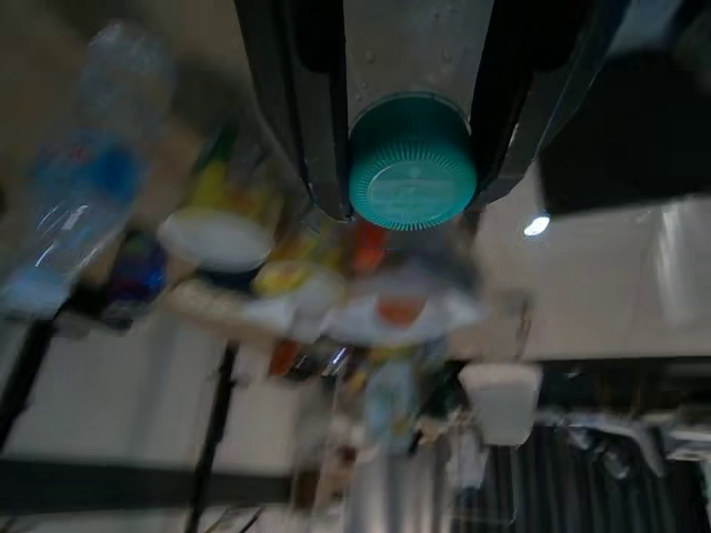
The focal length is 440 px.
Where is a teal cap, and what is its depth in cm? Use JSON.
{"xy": [412, 160], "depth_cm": 8.3}
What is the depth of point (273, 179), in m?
0.37
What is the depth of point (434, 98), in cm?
8.8
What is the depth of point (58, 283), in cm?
25.5
